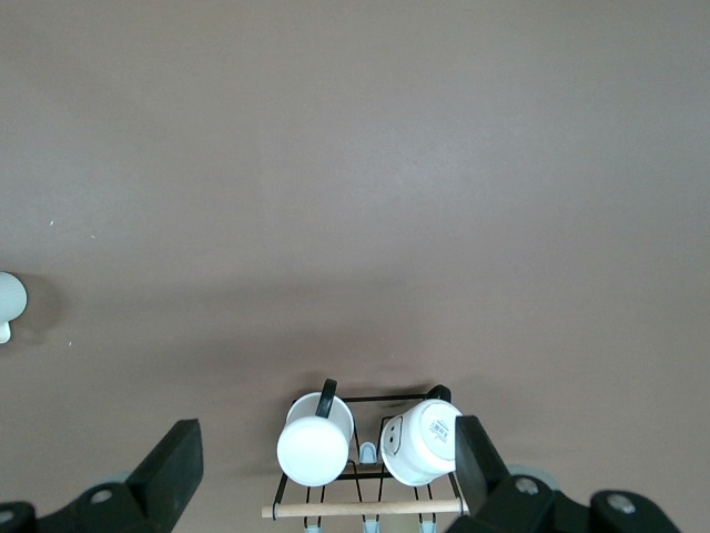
Input: Not the length, the width: how wide is the cup @ (314, 441) (cm)? Number only.
Output: 8.1
Input: What's the end-to-end length of the cup @ (314, 441) (cm)? Number only.
Output: 12.5
Input: how far away is the cup @ (314, 441) from the camera in this shot
(in cm) Number only.
Output: 50.9
